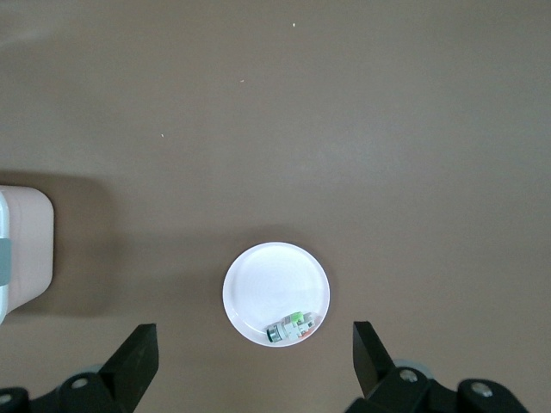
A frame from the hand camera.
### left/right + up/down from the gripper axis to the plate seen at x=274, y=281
9 millimeters to the right, 118 millimeters down

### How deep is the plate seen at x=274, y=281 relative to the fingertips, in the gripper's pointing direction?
Approx. 410 millimeters

